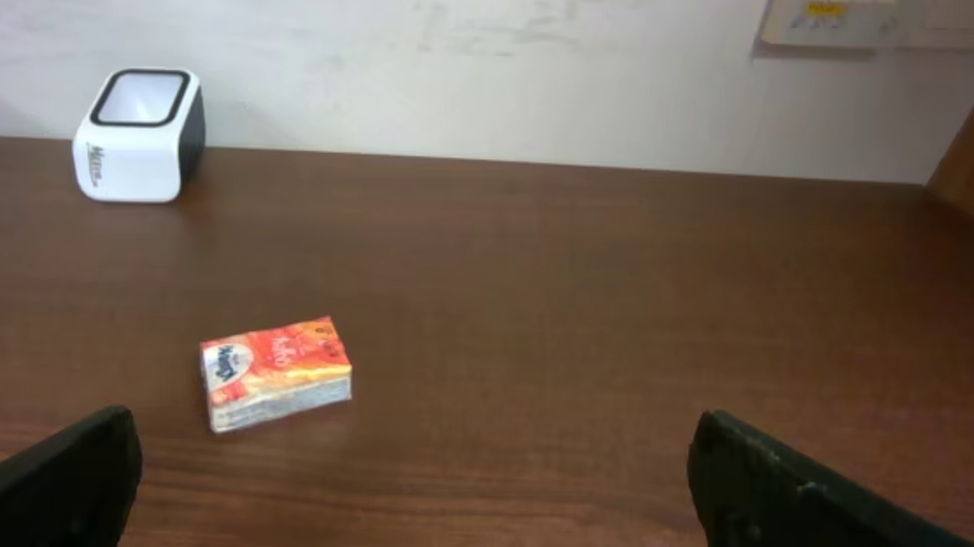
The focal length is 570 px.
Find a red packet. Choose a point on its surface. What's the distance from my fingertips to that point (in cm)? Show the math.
Where the fingertips would meet: at (410, 438), depth ≈ 9.5 cm
Red packet: at (274, 370), depth ≈ 29.8 cm
Forward = object depth - fingertip depth = 29.8 - 9.5 = 20.3 cm
Right of the fingertips ≈ -7.2 cm
Down from the fingertips ≈ 3.9 cm
Total distance = sqrt(forward^2 + right^2 + down^2) = sqrt(20.3^2 + (-7.2)^2 + 3.9^2) = 21.9 cm
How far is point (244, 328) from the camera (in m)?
0.370
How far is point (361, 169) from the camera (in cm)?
59.8
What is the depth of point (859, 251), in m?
0.500
